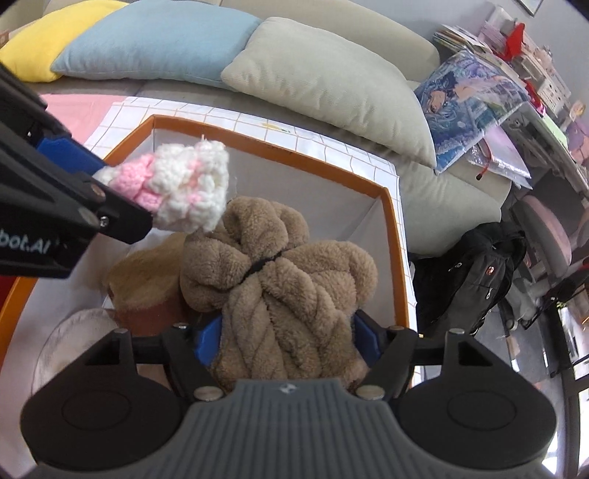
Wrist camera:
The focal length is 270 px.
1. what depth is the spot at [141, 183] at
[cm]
Roughly 10.5 cm.
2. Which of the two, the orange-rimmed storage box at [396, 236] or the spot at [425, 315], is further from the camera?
My answer is the spot at [425, 315].
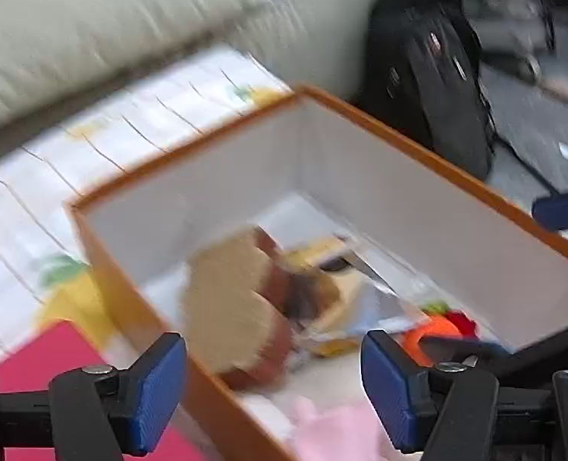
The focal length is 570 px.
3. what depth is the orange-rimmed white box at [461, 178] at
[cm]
Roughly 35.9 cm.
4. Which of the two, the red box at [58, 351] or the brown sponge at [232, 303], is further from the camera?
My answer is the brown sponge.
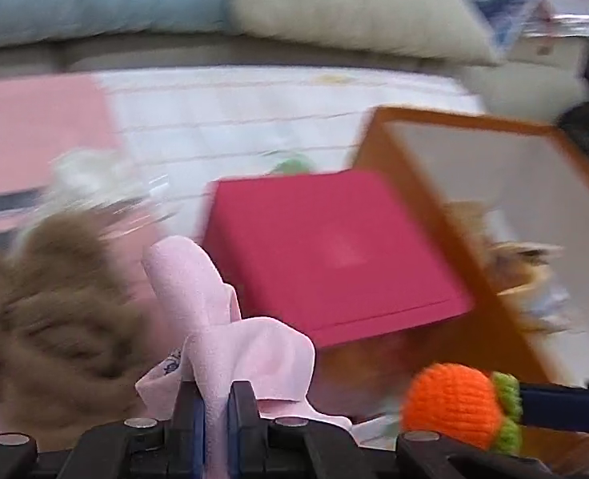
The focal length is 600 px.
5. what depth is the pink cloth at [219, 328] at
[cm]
Roughly 13.8 cm.
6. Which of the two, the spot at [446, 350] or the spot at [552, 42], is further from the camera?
My answer is the spot at [552, 42].
